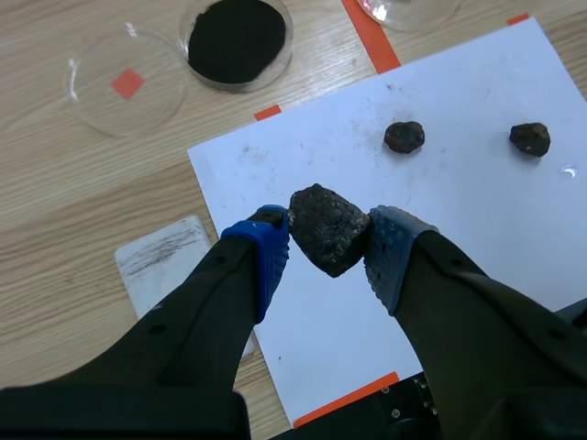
Question: Compute the norm of the vector from the empty petri dish at column 123, row 82 to the white sheet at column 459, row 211.
Answer: 27.3 centimetres.

Question: Before the grasp: does the empty petri dish fit within a 5 centimetres grip aperture? Return a boolean.
Answer: False

Question: Which is at less depth: the mineral or the white sheet?
Answer: The mineral.

